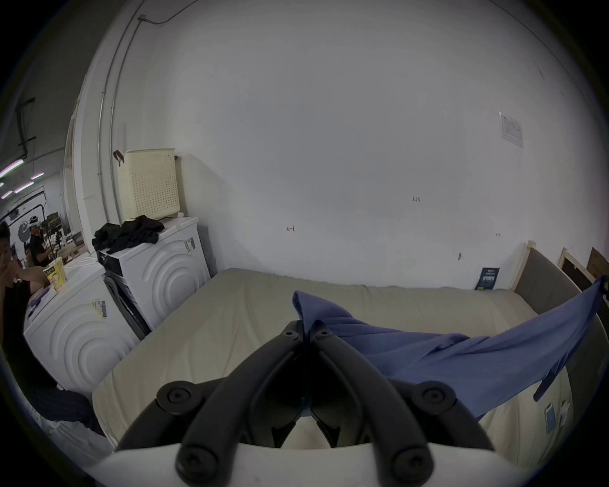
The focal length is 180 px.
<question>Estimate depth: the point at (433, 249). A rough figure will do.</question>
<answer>roughly 0.81 metres</answer>
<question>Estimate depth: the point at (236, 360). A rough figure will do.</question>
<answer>roughly 0.51 metres</answer>
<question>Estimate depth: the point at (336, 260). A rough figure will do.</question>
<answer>roughly 0.99 metres</answer>
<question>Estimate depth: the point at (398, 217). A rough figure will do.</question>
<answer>roughly 0.81 metres</answer>
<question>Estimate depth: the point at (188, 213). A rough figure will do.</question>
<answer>roughly 1.16 metres</answer>
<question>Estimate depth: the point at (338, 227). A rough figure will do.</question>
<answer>roughly 0.91 metres</answer>
